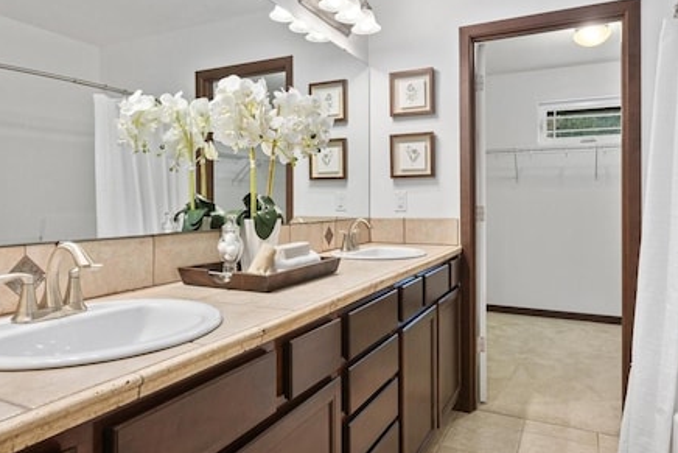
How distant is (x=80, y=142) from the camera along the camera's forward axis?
1.21 m

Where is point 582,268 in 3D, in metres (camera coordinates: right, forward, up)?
(2.09, 4.33, -0.36)

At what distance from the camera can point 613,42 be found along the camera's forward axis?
12.0 ft

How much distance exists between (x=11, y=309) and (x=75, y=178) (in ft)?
1.15

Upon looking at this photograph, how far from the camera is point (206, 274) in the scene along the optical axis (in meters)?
1.36

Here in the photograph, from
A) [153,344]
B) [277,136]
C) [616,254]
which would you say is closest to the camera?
[153,344]

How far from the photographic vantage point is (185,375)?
28.7 inches

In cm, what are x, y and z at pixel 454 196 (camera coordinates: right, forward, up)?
(62, 266, 16)

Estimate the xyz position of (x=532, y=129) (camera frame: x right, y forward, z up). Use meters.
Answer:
(1.73, 4.45, 0.87)

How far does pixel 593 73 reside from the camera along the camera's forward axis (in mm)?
4215

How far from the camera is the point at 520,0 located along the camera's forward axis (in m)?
2.51

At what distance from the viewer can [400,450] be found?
1696 millimetres

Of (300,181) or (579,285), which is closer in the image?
(300,181)

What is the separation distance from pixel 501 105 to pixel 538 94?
1.05 ft

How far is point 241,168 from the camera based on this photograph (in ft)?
5.53

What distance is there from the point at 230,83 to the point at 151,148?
0.31 m

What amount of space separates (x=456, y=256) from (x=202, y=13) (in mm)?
1619

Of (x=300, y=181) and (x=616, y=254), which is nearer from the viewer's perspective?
(x=300, y=181)

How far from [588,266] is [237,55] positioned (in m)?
3.70

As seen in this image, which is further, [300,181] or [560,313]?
[560,313]

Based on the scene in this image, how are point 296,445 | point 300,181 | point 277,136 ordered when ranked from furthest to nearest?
point 300,181 → point 277,136 → point 296,445

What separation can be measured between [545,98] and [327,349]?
3965mm

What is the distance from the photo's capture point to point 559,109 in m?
4.36
